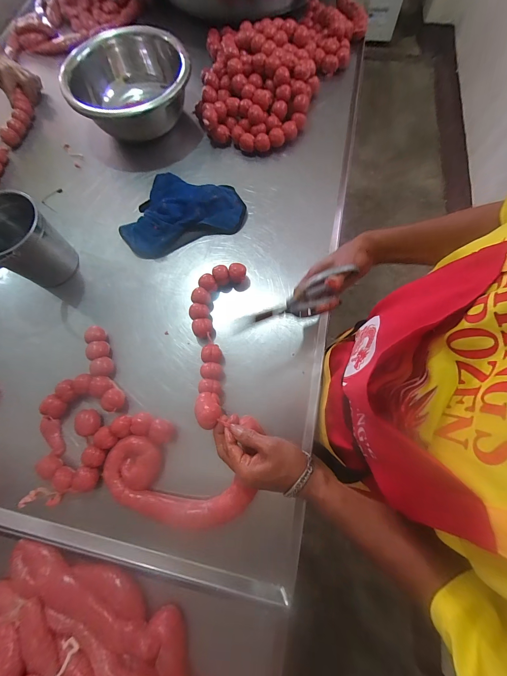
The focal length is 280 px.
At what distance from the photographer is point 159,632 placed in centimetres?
37.5

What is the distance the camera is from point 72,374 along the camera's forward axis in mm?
553

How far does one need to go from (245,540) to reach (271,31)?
107.7 centimetres

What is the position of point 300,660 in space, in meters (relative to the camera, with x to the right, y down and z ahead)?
(0.174, 1.191, 1.021)

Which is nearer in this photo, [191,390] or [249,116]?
[191,390]

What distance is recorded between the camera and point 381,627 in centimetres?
103.6

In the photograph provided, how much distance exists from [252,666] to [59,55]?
1.523m

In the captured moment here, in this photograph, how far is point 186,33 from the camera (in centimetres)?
88.0

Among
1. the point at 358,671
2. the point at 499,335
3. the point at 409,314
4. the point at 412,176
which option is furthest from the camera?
the point at 412,176

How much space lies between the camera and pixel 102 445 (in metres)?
0.454

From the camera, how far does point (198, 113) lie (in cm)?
68.8

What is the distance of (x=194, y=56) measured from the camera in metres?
0.785

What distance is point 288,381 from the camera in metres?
0.494

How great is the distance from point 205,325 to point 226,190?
324mm

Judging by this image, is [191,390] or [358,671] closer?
[191,390]

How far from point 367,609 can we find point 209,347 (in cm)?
127.6

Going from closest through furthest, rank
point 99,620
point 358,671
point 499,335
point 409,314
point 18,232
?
point 499,335 < point 409,314 < point 99,620 < point 18,232 < point 358,671

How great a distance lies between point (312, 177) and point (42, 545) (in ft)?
2.929

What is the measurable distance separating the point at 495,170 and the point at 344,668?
7.319 feet

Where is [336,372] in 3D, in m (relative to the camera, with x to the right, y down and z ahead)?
(0.131, 0.055, 0.437)

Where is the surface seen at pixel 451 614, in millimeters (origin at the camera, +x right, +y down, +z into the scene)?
(173, 242, 242)

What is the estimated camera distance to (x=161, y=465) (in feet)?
1.489

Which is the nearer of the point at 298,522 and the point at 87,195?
the point at 298,522
